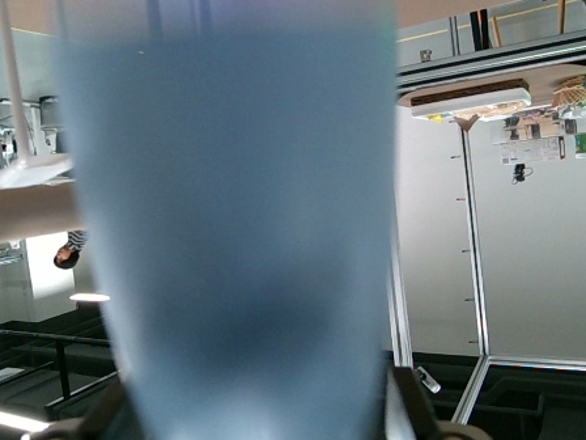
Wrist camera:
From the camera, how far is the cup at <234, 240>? approximately 0.108 m
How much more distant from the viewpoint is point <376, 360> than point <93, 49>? approximately 0.034 m
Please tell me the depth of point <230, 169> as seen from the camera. approximately 0.104 m
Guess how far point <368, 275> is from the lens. approximately 0.123 m
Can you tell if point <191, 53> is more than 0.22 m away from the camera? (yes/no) no
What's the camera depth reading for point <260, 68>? approximately 0.101 m
